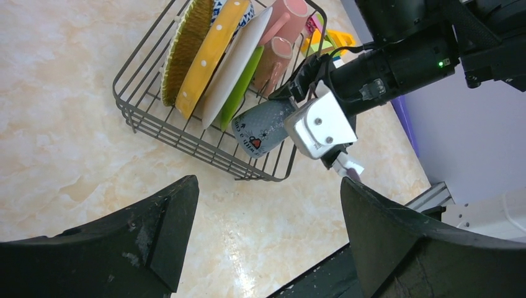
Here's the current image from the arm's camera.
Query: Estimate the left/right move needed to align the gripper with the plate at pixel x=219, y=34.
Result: About 2.2 in left, I think.
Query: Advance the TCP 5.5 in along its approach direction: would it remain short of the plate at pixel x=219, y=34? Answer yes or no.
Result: Yes
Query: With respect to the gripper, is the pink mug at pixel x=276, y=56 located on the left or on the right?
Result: The pink mug at pixel x=276, y=56? right.
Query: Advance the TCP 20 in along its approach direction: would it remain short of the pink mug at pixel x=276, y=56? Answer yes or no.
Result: No
